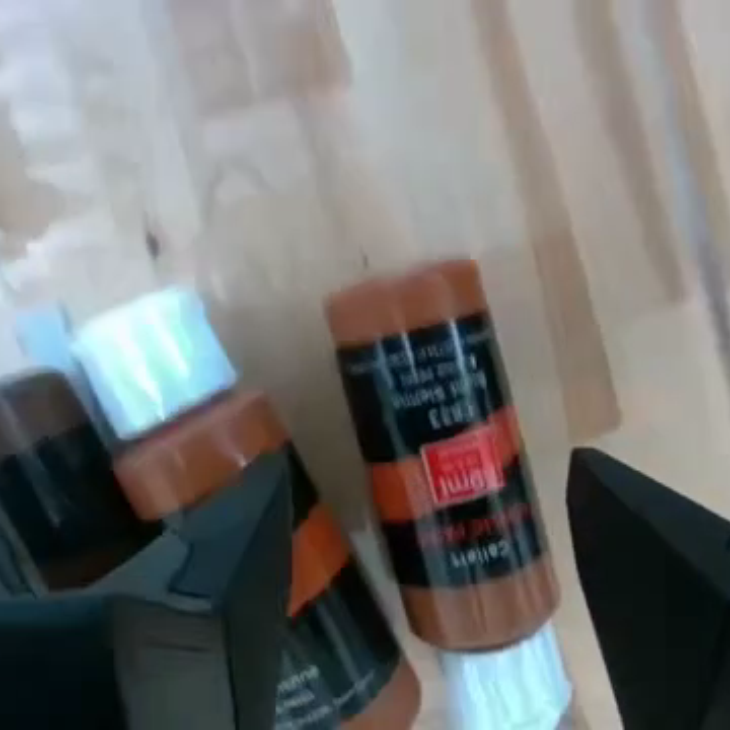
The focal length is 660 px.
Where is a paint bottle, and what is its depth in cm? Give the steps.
Position in the image: (420, 363)
Edge pixels: (397, 276), (494, 647)
Span in the image = √((494 − 397)² + (647 − 276)²) = 383 px
Real span ≈ 7.3 cm
Depth = focal length × real span / span in the image = 660 × 7.3 / 383 = 12.6 cm
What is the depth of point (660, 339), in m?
0.168
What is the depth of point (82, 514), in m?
0.118
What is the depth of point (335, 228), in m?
0.156
